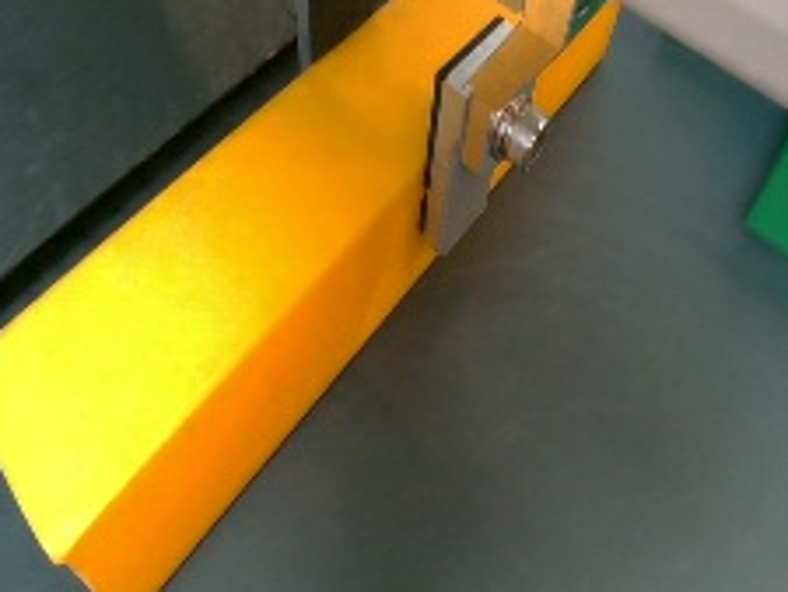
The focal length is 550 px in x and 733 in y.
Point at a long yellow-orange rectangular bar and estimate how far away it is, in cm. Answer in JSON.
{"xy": [134, 401], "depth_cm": 9.5}
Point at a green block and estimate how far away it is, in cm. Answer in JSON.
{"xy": [779, 218], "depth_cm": 15.3}
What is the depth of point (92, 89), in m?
0.161
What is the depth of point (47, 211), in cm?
15.5
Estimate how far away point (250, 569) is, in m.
0.120
